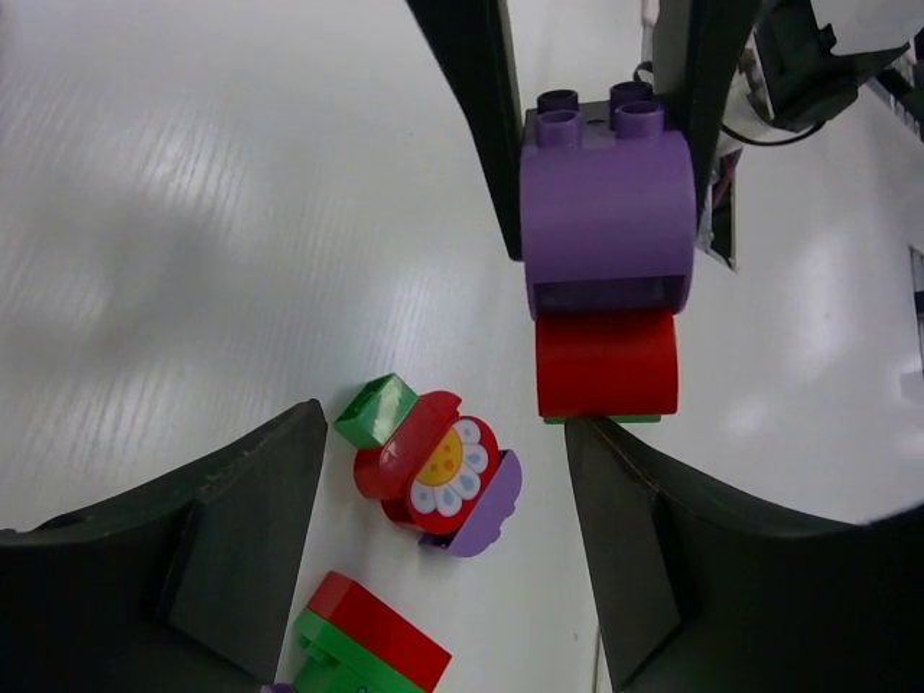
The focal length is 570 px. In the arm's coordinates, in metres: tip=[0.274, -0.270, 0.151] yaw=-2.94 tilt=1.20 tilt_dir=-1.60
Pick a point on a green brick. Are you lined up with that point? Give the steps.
Green brick: at (383, 403)
Going straight down, the gripper lands at: (302, 456)
Offset right in the picture ≈ 0.030 m
Offset up in the picture ≈ 0.023 m
Picture right, in the arm's axes = (cos(yaw), sin(yaw)) = (cos(-2.94), sin(-2.94)) = (-0.980, -0.200)
Picture up, in the arm's axes = (-sin(yaw), cos(yaw)) = (0.200, -0.980)
Move = offset right × picture right + offset up × picture up = 0.030 × (-0.980, -0.200) + 0.023 × (0.200, -0.980) = (-0.025, -0.029) m
Target = tip + move = (0.274, -0.270) + (-0.025, -0.029) = (0.249, -0.299) m
Length of the move = √((-0.025)² + (-0.029)²) = 0.038 m
Lined up (within 0.02 m)? 0.038 ≥ 0.02, so no
